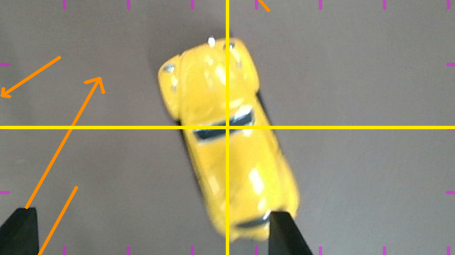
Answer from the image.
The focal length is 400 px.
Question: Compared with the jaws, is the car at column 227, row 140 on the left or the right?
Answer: right

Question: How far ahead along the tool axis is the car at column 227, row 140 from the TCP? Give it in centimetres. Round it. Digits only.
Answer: 2

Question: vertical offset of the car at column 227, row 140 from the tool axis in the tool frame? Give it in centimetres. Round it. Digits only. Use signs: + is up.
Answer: 3

